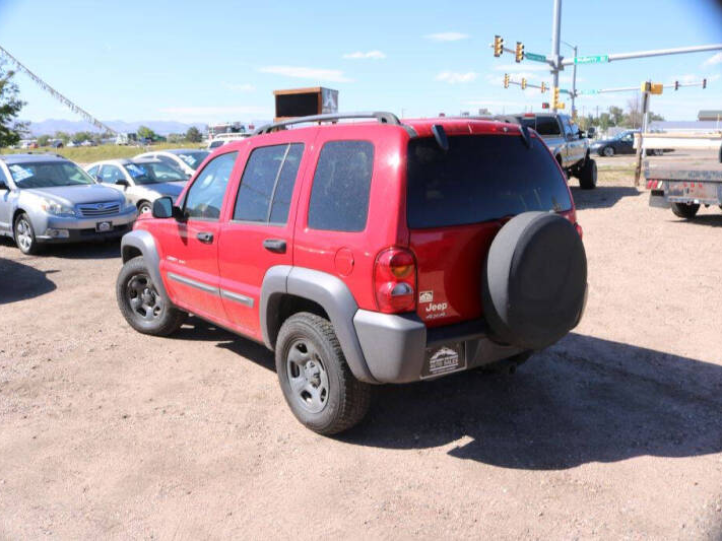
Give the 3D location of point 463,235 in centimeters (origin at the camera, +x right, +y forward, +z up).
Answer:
(60, 372, 20)

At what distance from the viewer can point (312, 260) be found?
13.0ft

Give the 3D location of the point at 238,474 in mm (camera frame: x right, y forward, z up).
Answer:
(-714, 3678, -1185)

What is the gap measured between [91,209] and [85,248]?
1183 mm

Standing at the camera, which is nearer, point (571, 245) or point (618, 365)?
point (571, 245)

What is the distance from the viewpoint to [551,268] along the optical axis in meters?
3.70

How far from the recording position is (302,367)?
422cm

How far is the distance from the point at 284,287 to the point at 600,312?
3963mm

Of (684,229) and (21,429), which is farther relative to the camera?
(684,229)

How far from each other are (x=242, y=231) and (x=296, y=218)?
2.10ft

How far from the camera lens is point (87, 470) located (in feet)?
12.2

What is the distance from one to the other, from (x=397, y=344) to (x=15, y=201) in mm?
9759

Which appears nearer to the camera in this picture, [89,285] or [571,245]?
[571,245]

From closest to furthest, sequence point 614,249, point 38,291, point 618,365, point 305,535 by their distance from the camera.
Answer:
point 305,535
point 618,365
point 38,291
point 614,249

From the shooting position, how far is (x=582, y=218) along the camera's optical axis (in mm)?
13054

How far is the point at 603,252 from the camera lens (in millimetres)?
9690

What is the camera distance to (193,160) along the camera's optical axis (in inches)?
579

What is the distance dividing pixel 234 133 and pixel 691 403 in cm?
3193

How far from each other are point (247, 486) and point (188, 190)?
2829mm

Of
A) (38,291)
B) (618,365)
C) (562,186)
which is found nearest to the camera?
(562,186)

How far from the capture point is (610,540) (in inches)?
119

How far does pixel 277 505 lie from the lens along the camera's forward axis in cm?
336

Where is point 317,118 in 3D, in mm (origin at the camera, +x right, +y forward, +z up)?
(-319, 4623, 1109)
